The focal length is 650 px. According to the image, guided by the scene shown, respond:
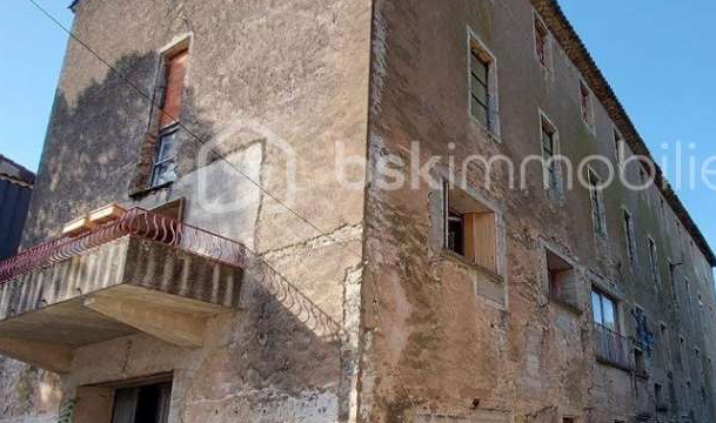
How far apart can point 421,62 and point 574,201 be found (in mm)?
6928

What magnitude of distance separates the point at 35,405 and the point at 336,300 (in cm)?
695

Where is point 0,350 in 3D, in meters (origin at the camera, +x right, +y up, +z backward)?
(-5.30, -2.07, -11.38)

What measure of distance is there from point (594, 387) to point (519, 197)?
4.46 metres

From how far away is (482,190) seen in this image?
10986mm

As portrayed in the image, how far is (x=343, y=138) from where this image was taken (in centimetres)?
893

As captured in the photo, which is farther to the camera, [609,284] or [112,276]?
[609,284]

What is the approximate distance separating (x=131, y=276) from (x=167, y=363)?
7.11 feet

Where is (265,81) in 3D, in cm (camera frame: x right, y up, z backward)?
(-138, 206, -1050)

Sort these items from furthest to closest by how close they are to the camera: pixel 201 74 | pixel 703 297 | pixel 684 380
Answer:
pixel 703 297
pixel 684 380
pixel 201 74

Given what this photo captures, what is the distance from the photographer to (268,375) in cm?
852

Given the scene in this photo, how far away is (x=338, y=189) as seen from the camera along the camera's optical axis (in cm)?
870

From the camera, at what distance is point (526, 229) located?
1219 centimetres

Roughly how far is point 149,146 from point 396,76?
16.6 feet

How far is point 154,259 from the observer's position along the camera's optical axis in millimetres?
8553

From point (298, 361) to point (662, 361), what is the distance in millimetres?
14916

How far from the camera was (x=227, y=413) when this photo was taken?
883 centimetres

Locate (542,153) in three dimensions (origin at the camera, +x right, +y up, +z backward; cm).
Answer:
(416, 131, -1402)

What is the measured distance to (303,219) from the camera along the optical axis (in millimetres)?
8982

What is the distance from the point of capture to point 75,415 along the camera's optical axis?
11.5 m

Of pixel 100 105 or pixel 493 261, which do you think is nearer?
pixel 493 261

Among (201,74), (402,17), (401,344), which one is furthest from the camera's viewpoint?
(201,74)

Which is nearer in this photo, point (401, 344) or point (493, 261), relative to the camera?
point (401, 344)
